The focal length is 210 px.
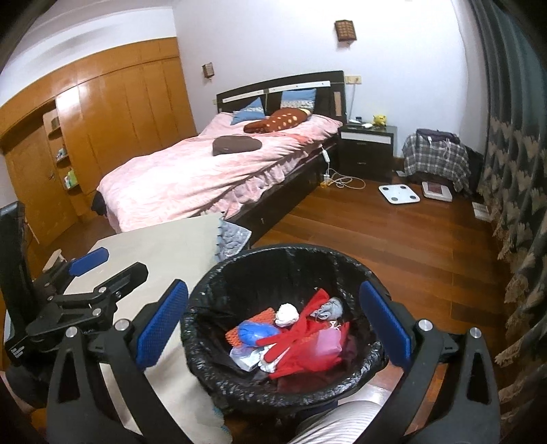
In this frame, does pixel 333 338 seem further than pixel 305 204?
No

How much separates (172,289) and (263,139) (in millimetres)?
1442

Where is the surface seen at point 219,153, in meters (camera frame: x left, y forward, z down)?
(0.355, 1.274, -0.460)

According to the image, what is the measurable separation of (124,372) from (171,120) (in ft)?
12.870

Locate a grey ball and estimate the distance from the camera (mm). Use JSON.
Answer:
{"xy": [330, 307], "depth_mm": 404}

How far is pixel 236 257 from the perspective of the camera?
432mm

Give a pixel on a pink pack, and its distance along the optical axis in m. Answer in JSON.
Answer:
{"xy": [328, 341], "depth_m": 0.309}

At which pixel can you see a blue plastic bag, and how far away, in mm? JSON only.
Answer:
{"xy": [254, 331], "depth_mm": 381}

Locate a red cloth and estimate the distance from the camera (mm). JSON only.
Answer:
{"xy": [293, 336], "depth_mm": 368}

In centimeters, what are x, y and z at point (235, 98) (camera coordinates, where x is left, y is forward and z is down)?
(54.5, 251.4, -176.0)

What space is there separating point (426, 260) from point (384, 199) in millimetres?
681

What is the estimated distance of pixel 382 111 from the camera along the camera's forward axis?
162.5 centimetres

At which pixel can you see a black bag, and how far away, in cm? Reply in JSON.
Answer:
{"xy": [202, 297], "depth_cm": 34.0}

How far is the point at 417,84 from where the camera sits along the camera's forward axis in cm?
124.7

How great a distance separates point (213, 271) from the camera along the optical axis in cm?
39.7

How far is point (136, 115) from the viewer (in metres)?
2.478

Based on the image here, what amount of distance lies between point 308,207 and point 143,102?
10.397ft

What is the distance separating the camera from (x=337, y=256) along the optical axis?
0.407 meters

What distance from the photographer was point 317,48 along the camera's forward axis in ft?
5.218

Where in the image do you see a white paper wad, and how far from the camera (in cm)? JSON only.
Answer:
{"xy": [286, 314], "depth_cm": 40.9}

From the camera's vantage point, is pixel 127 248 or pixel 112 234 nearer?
pixel 127 248

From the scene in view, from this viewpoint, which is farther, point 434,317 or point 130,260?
point 434,317

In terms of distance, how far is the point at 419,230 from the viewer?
1.117 meters
